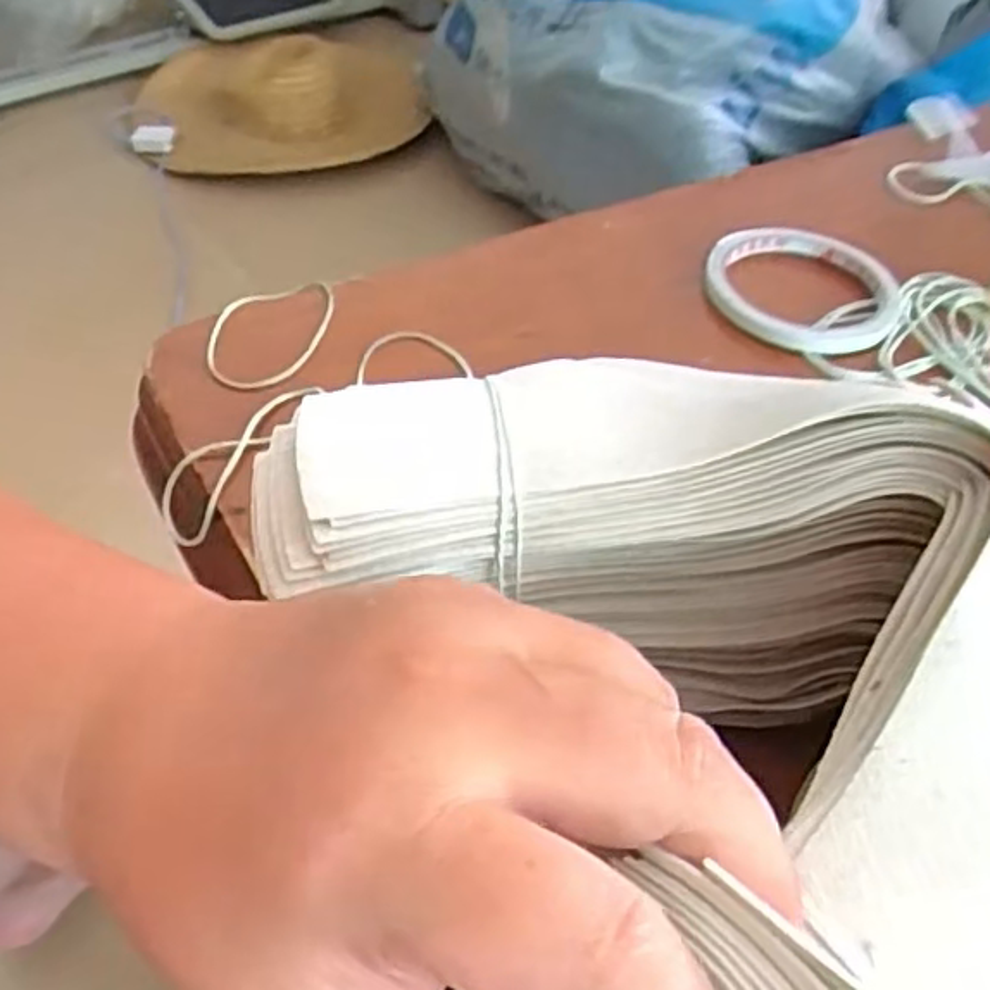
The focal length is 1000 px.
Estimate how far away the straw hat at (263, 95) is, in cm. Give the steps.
Edge pixels: (132, 121), (423, 89)
True span ≈ 41.6 cm
Apparent span = √((423 - 132)² + (121 - 89)²) = 293 px
Distance = focal length · true span / apparent span = 1000 · 41.6 / 293 = 142.0 cm
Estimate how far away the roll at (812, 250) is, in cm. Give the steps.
Edge pixels: (704, 263), (897, 320)
True span ≈ 9.8 cm
Apparent span = √((897 - 704)² + (320 - 263)²) = 201 px
Distance = focal length · true span / apparent span = 1000 · 9.8 / 201 = 48.8 cm
